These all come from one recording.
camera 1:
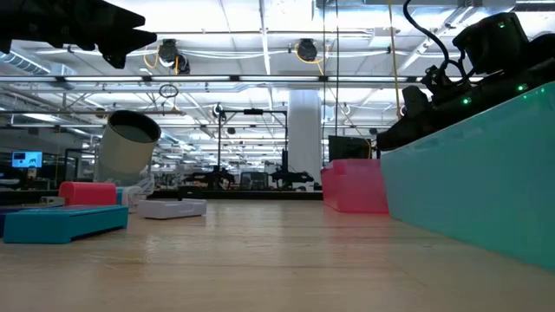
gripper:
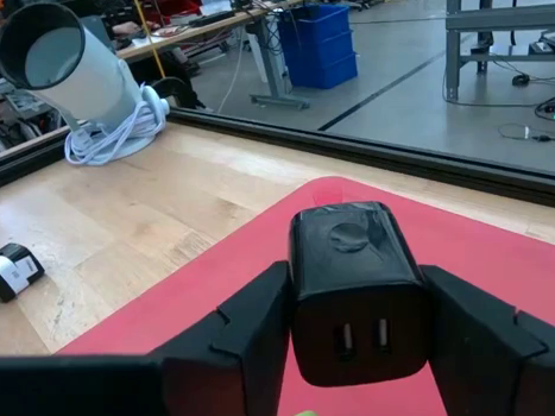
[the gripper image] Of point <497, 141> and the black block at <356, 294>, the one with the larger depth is point <497, 141>.
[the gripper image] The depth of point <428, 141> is 209.4 centimeters.
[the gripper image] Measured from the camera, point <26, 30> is 49.5 centimeters away.
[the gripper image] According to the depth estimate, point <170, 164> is 50.3 centimeters from the camera.
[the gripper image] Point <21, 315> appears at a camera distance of 32.1 centimeters.
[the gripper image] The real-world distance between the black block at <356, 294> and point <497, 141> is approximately 219.7 centimeters.
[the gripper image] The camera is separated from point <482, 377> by 6.5 centimeters.
